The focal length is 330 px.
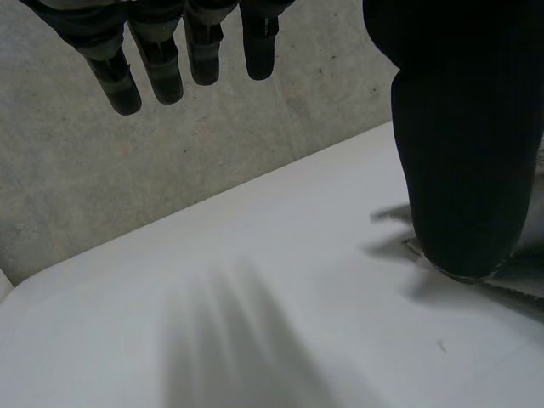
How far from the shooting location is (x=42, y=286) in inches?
19.80

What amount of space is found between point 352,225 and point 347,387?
0.621 ft

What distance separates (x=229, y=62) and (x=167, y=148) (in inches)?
7.62

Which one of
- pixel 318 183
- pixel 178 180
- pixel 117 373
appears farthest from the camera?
pixel 178 180

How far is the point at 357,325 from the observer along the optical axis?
0.22 meters

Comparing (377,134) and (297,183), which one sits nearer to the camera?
(297,183)

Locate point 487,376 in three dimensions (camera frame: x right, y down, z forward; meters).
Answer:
(0.104, 0.083, 0.161)

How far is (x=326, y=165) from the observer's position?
0.59 meters

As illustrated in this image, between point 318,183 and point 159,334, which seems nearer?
point 159,334

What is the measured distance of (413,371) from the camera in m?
0.18

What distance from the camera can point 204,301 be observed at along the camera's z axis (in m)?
0.31

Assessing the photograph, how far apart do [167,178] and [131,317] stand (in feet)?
1.12

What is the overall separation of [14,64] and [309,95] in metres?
0.50

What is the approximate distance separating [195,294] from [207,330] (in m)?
0.06

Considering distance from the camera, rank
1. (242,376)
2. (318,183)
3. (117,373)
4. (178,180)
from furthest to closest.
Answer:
(178,180) → (318,183) → (117,373) → (242,376)

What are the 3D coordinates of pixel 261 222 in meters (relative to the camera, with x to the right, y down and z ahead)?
(-0.015, 0.020, 0.441)

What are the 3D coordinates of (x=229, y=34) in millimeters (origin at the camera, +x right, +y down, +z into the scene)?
(-79, -310, 596)

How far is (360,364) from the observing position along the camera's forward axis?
0.627 feet

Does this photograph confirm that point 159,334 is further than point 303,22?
No

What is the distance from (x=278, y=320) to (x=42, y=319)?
0.32 meters

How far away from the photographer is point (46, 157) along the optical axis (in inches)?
21.56

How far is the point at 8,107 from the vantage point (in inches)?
20.27

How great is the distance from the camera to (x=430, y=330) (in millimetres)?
197
